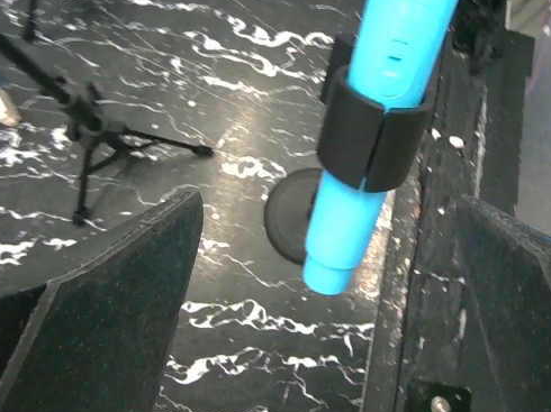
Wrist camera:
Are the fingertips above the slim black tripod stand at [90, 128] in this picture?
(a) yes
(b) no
b
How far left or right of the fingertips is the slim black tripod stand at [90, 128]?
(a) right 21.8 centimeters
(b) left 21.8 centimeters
b
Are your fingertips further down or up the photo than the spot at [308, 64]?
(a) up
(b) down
b
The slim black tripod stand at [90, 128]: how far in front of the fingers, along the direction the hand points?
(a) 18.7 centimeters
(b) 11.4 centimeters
a
